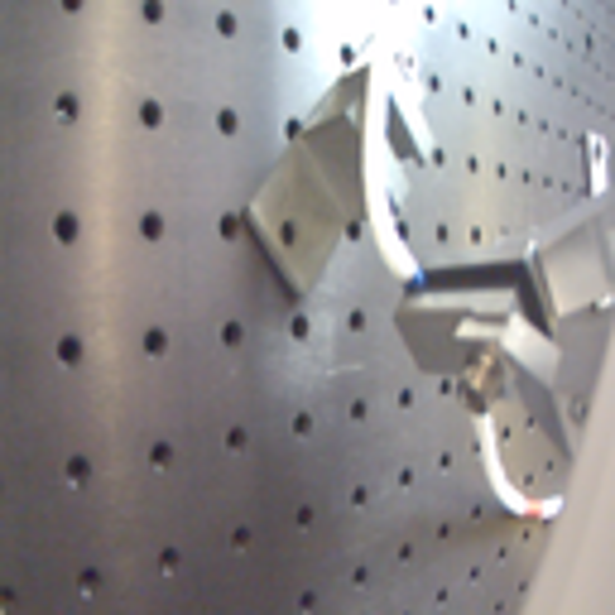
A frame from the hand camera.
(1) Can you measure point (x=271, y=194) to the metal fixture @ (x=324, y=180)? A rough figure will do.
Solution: 2 centimetres
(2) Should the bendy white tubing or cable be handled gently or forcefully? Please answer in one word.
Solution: Gently
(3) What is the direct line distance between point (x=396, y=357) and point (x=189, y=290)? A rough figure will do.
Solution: 9 centimetres
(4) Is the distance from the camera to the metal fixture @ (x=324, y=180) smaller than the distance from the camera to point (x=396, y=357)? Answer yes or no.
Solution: yes
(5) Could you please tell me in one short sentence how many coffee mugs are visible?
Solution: There are no coffee mugs visible.
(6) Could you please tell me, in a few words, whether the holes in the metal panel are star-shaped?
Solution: No, they are round.
